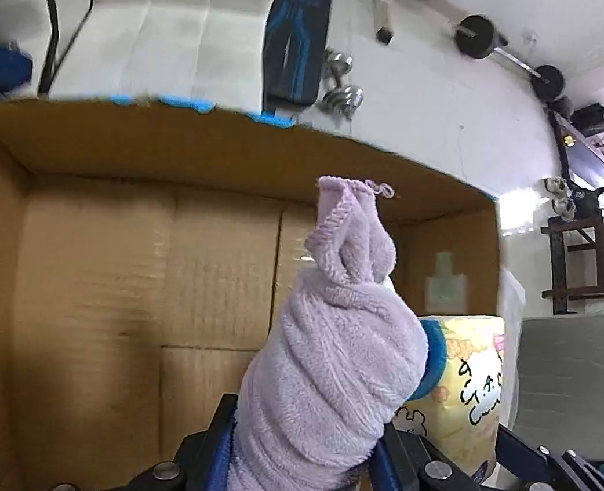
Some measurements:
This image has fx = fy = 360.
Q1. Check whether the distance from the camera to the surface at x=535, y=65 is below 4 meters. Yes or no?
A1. Yes

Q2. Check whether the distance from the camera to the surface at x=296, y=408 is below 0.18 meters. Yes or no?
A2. Yes

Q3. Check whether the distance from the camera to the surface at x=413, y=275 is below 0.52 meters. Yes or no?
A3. Yes

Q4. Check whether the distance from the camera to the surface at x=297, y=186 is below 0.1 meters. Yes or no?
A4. No

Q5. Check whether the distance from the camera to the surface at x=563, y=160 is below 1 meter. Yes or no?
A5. No

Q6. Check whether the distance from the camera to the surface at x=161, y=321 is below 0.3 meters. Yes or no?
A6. Yes

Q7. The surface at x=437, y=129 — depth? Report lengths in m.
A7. ~1.345 meters

